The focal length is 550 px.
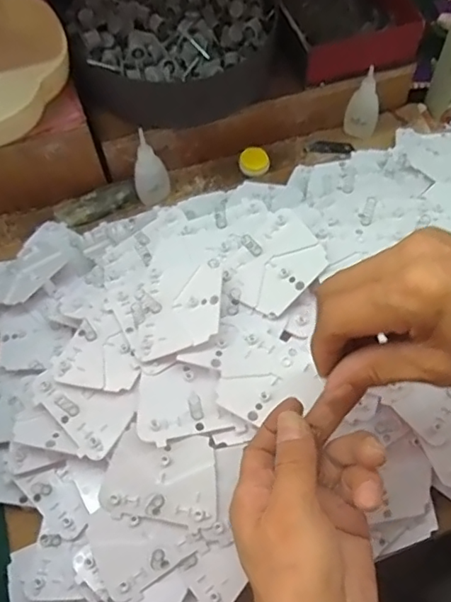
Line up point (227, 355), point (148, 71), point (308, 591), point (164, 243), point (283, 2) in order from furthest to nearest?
point (283, 2) → point (148, 71) → point (164, 243) → point (227, 355) → point (308, 591)

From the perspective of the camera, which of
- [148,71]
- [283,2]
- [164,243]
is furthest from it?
[283,2]

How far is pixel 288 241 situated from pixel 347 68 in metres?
0.257

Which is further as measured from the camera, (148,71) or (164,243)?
(148,71)

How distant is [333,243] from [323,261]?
24 millimetres

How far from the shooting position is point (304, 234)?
0.427m

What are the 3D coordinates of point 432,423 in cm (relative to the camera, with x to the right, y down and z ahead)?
(15.2, 9.0, 38.4)

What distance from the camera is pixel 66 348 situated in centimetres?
42.8

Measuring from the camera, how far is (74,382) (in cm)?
41.3

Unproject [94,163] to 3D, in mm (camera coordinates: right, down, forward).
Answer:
(-130, -135, 577)

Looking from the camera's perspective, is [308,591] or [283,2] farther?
[283,2]

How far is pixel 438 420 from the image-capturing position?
384 millimetres

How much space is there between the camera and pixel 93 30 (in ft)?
1.810

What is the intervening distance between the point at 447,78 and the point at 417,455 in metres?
0.423

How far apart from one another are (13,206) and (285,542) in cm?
46.4

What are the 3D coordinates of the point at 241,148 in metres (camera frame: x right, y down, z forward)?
(0.019, -0.167, 0.627)

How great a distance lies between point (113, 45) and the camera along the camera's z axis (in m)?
0.554

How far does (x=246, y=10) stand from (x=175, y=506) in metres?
0.483

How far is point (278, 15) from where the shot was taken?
0.585 m

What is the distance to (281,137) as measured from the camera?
63.1cm

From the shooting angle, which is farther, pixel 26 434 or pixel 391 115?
pixel 391 115

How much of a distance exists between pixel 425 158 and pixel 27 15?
0.405 m

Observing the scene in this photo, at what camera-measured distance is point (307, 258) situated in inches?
16.50
